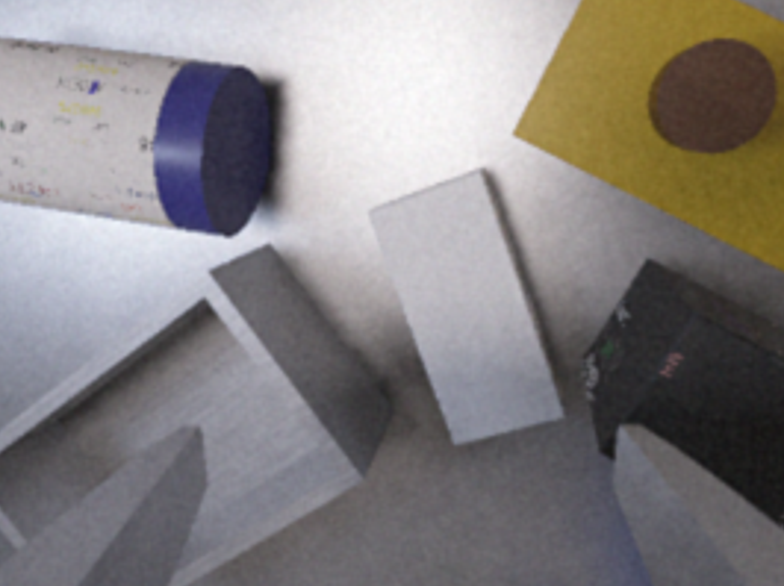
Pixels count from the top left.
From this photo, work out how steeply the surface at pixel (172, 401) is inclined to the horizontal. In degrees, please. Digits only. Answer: 0
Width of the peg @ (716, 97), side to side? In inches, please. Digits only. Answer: 1.2
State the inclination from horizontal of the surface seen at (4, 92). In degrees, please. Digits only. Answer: 24
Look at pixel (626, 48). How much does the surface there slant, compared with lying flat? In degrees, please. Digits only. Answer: 0
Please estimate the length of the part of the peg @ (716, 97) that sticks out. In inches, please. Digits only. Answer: 0.7
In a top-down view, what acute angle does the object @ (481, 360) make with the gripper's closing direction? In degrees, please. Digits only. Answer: 70
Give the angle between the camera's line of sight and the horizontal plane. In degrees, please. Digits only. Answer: 72
